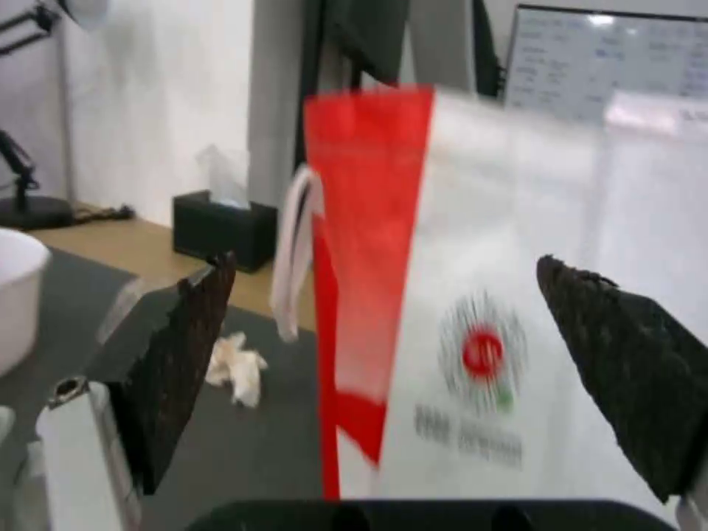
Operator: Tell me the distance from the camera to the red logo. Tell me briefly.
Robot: 19.0cm from the camera.
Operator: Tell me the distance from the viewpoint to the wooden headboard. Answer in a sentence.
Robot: This image doesn't seem to have a wooden headboard in it.
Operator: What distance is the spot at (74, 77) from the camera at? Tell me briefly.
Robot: The spot at (74, 77) sits about 94.4cm away.
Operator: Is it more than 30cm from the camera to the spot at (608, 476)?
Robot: No
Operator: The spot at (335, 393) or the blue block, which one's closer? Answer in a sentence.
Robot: I'd need a view that shows the blue block, and this one doesn't.
